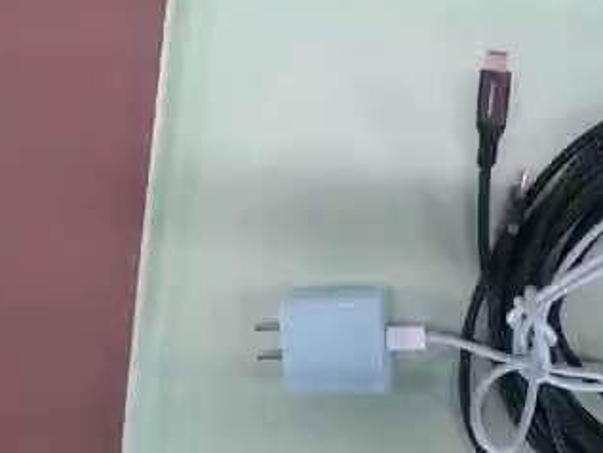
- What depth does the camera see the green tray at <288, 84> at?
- about 0.320 m
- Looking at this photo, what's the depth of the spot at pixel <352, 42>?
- about 0.314 m
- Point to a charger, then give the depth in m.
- <333, 341>, 0.314 m
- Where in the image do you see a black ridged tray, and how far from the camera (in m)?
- no black ridged tray in this image
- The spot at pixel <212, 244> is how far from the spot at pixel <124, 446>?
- about 0.102 m
